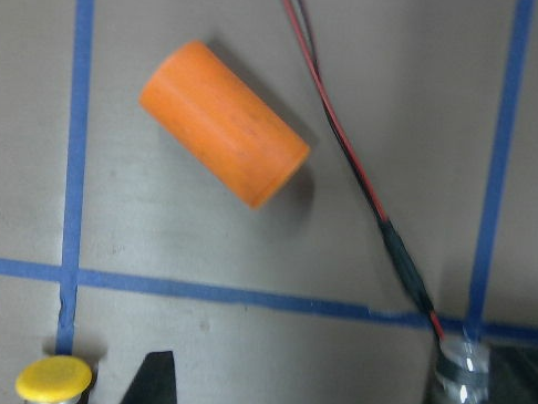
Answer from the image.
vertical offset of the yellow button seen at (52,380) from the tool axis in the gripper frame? down: 6.7 centimetres
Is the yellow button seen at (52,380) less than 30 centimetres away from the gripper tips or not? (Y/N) Y
